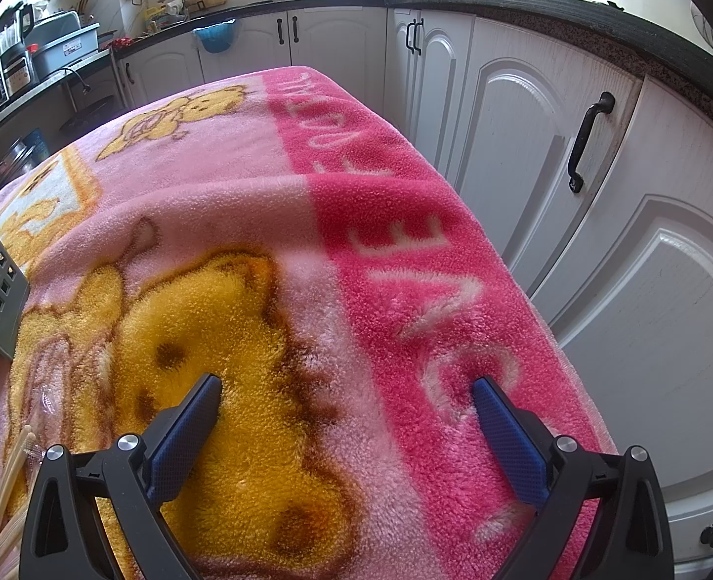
Query: please estimate depth for pixel (546, 339)
(A) 6.8in (B) 2.8in (C) 4.4in (D) 10.5in
Result: (C) 4.4in
Query: Are the camera and pixel (534, 391) separated by more than 2in?
(A) Yes (B) No
Result: (A) Yes
Query: How far from the camera would you say pixel (224, 250) is?
(A) 11.2in (B) 48.0in (C) 5.4in (D) 23.2in
Result: (C) 5.4in
Query: How much distance separates the camera from pixel (326, 348)?
(A) 2.9in (B) 4.4in (C) 1.9in (D) 1.2in
Result: (B) 4.4in
Query: What's the distance from my viewpoint to pixel (395, 263)?
(A) 5.3in (B) 9.5in
Result: (A) 5.3in
